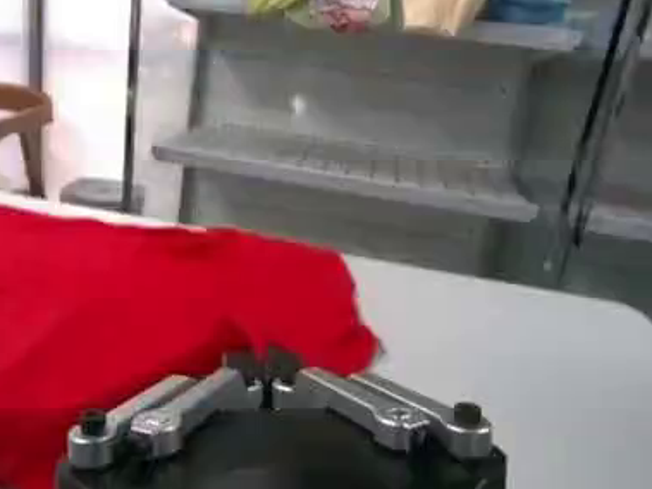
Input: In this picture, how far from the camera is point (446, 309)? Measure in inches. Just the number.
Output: 22.3
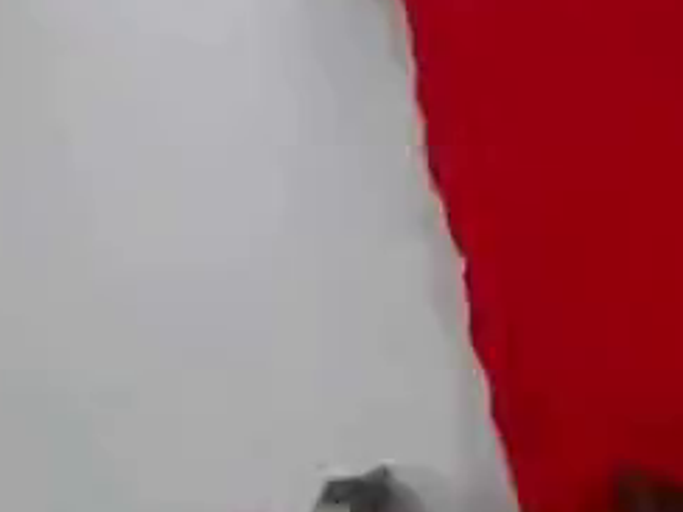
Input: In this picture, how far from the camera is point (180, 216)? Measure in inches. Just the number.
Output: 13.4
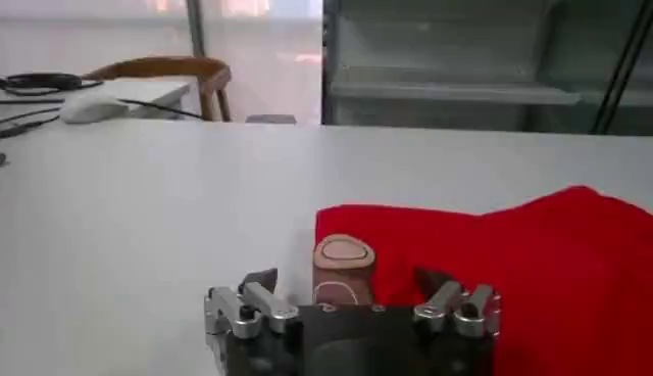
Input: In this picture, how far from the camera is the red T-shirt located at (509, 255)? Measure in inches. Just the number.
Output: 10.5
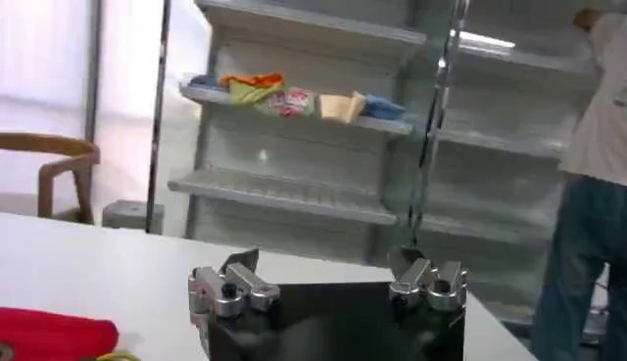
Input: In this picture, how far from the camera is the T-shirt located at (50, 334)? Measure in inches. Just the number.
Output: 11.7
